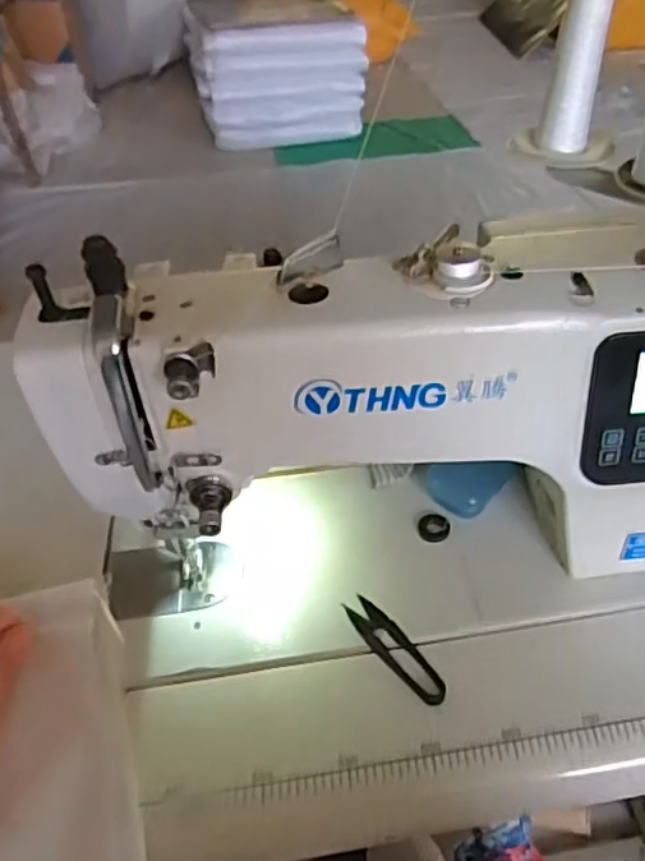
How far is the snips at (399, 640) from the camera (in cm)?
51.7
